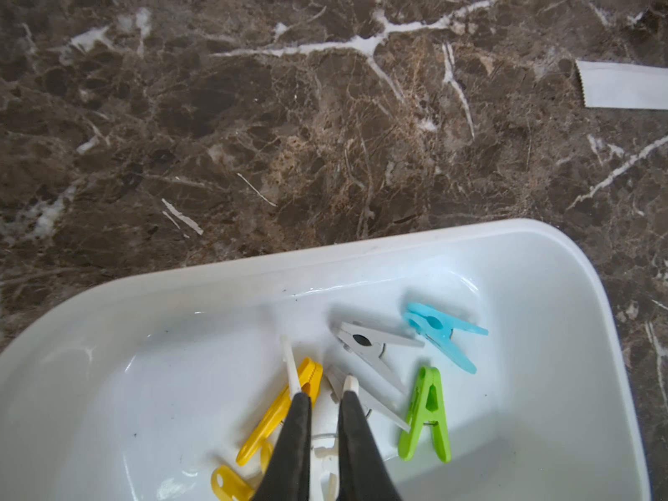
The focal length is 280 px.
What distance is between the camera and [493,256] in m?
0.157

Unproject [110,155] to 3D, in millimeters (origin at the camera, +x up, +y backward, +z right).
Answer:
(46, -140, -116)

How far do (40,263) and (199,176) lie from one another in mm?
82

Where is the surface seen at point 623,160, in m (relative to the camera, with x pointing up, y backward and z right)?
(0.075, -0.259, 0.256)

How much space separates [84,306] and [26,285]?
0.280 ft

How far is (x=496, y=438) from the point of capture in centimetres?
18.5

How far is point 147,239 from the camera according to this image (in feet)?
0.463

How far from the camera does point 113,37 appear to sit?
5.78 inches

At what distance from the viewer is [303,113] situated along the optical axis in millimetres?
174

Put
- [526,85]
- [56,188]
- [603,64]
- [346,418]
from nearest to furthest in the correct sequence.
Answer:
[346,418]
[56,188]
[526,85]
[603,64]

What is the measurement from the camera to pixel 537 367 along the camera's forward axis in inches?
6.65

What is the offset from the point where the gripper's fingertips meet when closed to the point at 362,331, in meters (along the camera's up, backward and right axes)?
(0.009, -0.060, 0.019)

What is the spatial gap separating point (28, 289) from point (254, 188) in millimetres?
114

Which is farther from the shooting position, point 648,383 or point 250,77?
point 648,383

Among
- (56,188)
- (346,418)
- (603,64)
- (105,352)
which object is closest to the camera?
(346,418)

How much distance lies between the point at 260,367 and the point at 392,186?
0.131 m

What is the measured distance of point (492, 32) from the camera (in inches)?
9.04

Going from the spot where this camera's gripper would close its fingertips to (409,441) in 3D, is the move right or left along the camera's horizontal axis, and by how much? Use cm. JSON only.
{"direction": "right", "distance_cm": 4.5}

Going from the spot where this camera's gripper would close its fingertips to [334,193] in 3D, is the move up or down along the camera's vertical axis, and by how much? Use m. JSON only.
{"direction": "up", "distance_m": 0.083}

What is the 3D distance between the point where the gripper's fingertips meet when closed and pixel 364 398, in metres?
0.072

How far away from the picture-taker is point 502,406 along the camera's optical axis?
0.188m

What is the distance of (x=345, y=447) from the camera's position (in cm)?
7.6

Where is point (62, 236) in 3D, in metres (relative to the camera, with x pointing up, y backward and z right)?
(0.007, -0.130, -0.131)

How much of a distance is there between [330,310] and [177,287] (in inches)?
3.60

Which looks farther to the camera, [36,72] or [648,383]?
[648,383]

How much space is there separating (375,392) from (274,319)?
7.2 centimetres

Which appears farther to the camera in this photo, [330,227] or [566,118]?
[566,118]
